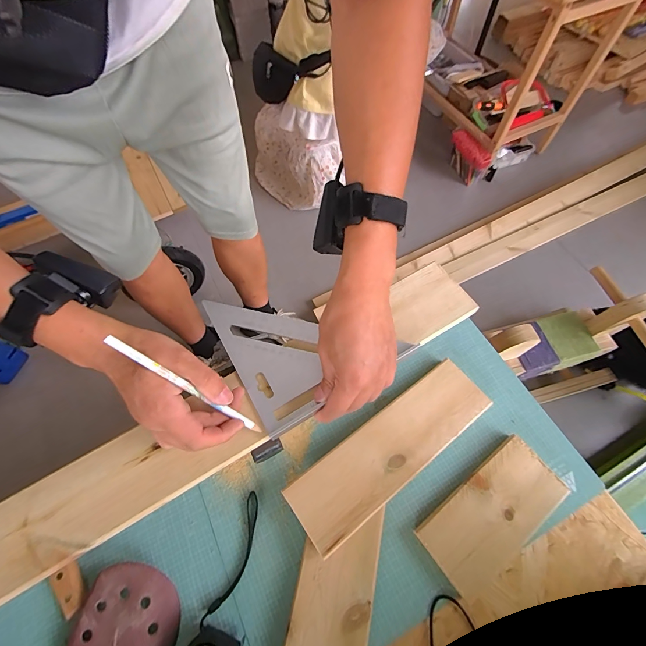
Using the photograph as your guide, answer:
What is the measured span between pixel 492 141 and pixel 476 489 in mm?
1363

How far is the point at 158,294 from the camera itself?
0.735 metres

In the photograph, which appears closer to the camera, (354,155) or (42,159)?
(354,155)

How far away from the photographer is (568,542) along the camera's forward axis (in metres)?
0.395

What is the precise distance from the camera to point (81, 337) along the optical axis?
29.4 centimetres

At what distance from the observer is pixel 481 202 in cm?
139.4

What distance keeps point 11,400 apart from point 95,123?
1052mm

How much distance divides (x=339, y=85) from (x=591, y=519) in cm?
55.8

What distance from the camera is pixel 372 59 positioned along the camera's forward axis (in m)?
0.261

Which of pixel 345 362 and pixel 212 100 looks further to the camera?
pixel 212 100

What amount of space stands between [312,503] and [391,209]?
1.069ft

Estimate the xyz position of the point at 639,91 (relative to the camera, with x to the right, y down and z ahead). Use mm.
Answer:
(1599, -1169, 1695)

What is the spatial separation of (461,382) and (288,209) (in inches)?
42.59

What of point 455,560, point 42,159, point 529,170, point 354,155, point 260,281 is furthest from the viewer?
point 529,170

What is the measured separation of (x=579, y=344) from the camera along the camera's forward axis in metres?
0.802

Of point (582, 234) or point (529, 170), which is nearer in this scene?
point (582, 234)

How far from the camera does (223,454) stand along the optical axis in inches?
13.19

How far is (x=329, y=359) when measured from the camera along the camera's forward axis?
0.318 m

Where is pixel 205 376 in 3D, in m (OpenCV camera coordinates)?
(-0.106, 0.048, 0.301)

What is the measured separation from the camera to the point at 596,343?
83.4 centimetres

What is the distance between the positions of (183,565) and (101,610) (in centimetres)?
8.2

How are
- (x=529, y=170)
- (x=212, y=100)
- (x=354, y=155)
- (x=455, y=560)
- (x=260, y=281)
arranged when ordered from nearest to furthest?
(x=354, y=155) < (x=455, y=560) < (x=212, y=100) < (x=260, y=281) < (x=529, y=170)

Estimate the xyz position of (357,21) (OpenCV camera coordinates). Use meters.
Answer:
(0.027, -0.241, 0.267)
